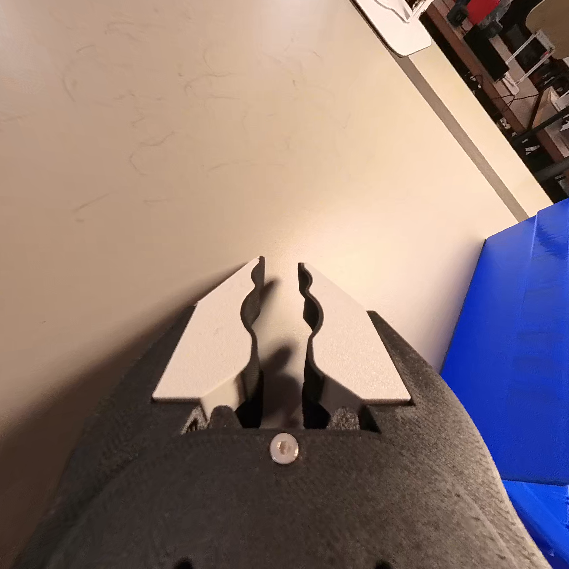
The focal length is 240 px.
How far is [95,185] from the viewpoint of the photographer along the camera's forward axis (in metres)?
0.129

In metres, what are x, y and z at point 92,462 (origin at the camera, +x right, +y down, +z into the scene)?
(-0.041, 0.038, 0.051)

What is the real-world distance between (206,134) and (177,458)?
0.619 ft

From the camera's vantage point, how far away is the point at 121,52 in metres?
0.157

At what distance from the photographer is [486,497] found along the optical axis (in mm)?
48

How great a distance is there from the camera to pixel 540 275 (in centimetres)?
19.6

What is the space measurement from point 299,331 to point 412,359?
0.285ft

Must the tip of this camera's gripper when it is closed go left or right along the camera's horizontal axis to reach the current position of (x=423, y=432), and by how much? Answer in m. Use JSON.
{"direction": "right", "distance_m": 0.035}

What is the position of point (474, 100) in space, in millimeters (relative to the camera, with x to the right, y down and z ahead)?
(342, -332, 431)

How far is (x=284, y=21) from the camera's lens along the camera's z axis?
24.6cm

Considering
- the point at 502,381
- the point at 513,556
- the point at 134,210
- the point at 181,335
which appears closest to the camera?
the point at 513,556

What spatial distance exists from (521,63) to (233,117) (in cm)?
192.7

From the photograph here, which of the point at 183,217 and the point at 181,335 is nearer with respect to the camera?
the point at 181,335

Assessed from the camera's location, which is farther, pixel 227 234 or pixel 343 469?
pixel 227 234

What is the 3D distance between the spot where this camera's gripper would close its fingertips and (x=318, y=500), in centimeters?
12.2

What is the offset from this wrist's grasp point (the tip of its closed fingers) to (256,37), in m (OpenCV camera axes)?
(-0.025, -0.215, 0.067)

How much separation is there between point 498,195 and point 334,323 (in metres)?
0.435

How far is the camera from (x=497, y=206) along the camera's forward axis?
13.73 inches

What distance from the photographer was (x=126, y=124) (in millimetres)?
145

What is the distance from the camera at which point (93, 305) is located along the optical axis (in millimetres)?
114

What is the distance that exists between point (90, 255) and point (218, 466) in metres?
0.121

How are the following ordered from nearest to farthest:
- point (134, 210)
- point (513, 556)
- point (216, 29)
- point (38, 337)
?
point (513, 556) < point (38, 337) < point (134, 210) < point (216, 29)

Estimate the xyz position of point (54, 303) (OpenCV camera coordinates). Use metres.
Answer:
(-0.104, 0.009, 0.108)

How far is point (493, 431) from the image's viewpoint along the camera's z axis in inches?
5.44

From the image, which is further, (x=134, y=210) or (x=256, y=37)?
(x=256, y=37)

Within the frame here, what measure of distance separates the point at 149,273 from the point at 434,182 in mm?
324

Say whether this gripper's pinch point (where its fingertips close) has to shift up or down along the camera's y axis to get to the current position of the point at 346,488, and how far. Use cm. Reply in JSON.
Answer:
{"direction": "down", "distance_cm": 5.2}
